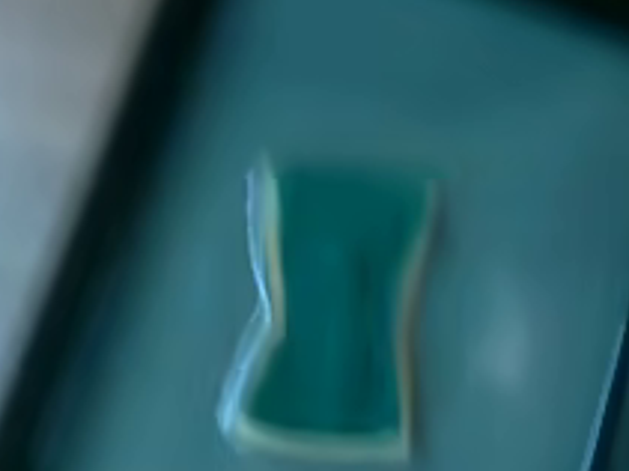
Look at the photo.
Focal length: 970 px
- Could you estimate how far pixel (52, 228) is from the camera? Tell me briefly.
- I'd say 34.6cm.
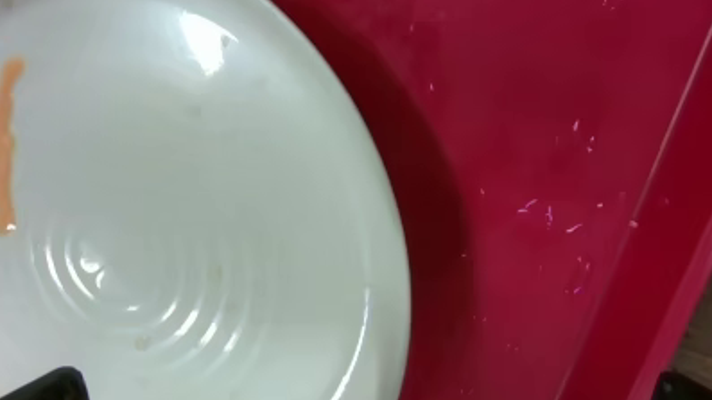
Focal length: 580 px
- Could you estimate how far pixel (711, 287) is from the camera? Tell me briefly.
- I'd say 14.0cm.
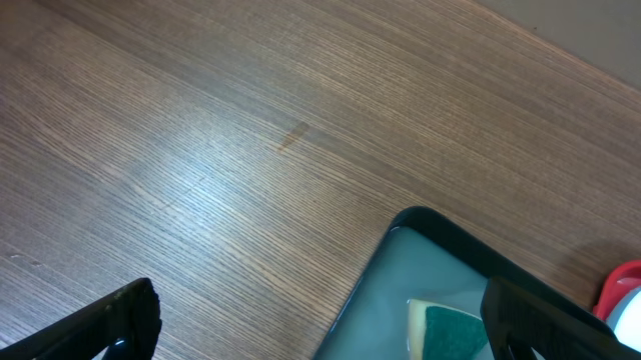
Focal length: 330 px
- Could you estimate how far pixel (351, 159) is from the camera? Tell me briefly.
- I'd say 29.4cm.
